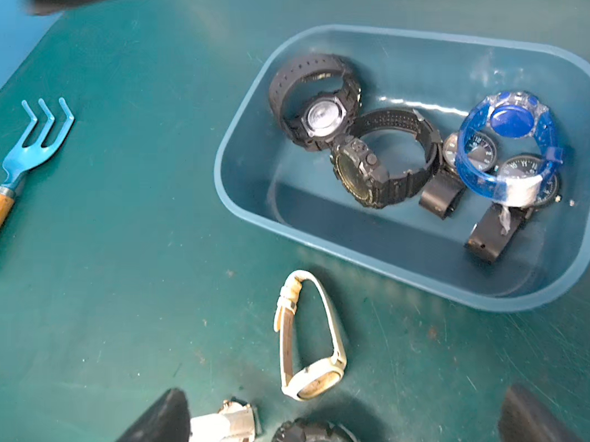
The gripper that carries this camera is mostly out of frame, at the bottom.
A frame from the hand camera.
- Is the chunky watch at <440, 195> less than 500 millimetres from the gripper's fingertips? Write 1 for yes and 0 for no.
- 1
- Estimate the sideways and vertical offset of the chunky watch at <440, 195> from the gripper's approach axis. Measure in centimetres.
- 7.5 centimetres right, 2.4 centimetres down
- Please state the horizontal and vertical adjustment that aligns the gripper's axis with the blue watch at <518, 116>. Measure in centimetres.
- 13.0 centimetres right, 2.3 centimetres up
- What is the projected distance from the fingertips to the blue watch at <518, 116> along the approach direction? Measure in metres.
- roughly 0.204 metres
